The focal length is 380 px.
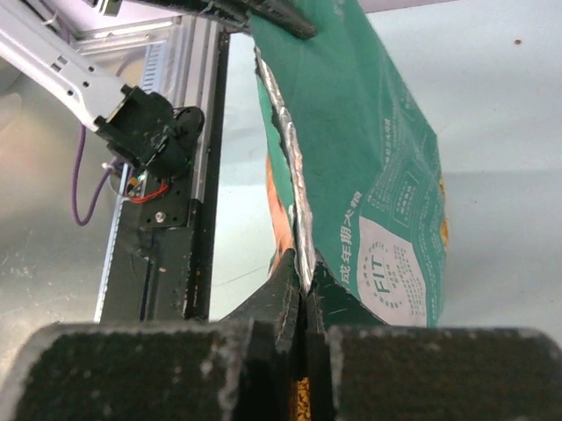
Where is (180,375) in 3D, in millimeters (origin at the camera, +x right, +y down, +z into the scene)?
(-8, 14, 32)

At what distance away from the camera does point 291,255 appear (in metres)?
0.127

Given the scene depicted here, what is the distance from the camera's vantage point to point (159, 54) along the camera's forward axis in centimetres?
68.5

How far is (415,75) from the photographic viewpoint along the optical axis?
0.548m

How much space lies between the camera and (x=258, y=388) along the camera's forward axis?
37mm

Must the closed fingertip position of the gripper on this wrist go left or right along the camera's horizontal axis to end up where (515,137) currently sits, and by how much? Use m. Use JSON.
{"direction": "right", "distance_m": 0.302}

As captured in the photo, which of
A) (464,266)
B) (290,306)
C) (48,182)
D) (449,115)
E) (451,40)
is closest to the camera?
(290,306)

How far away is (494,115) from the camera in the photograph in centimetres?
49.8

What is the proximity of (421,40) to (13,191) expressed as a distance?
27.37 inches

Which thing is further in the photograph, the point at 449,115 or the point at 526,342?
the point at 449,115

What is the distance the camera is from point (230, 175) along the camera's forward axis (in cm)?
55.8

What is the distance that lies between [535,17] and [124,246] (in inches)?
27.29

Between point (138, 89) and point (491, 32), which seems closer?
point (138, 89)

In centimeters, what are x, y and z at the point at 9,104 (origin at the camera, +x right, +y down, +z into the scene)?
(-48.6, -19.0, 70.5)

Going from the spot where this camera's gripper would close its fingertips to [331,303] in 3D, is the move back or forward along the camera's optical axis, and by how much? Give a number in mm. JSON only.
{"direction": "back", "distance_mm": 60}

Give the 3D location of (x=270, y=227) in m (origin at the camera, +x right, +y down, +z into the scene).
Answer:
(-0.013, 0.023, 0.512)

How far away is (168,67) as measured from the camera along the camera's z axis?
667 mm

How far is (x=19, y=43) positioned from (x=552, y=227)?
61.4cm

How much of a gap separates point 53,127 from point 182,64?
248mm

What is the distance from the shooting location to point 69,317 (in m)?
0.528

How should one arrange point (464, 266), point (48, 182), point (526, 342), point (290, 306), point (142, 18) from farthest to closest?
point (142, 18)
point (48, 182)
point (464, 266)
point (290, 306)
point (526, 342)

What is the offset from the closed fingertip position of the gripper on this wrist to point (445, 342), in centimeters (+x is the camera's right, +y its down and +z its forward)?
(0.5, -0.6, -11.6)

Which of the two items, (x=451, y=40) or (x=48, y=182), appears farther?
(x=48, y=182)

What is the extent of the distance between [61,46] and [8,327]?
0.392 meters

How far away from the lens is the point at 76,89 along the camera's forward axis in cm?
41.4

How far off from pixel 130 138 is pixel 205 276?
20.0 centimetres

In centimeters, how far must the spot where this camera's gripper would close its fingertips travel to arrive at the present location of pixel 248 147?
43.8
